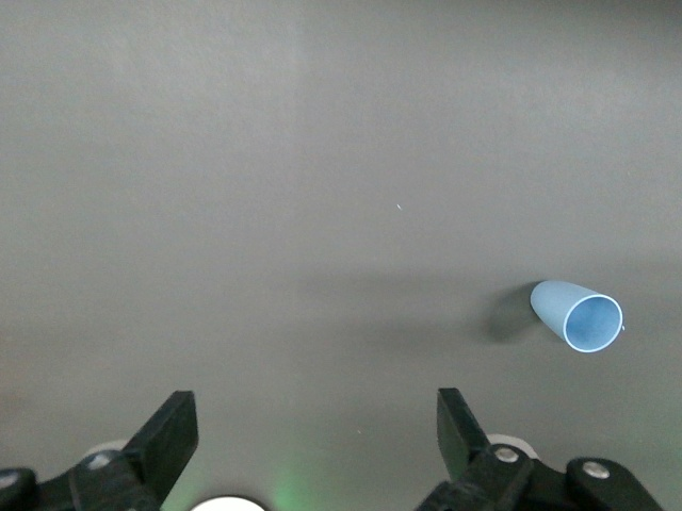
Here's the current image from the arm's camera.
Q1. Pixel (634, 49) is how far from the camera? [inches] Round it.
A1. Around 21 inches.

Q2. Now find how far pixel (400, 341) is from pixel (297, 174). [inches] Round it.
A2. Around 11 inches.

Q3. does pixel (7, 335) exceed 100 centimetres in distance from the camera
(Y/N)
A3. N.

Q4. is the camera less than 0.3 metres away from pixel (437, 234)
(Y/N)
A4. N.

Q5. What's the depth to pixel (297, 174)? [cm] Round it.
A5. Around 53 centimetres.

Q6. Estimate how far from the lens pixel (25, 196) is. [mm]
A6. Around 506 millimetres.

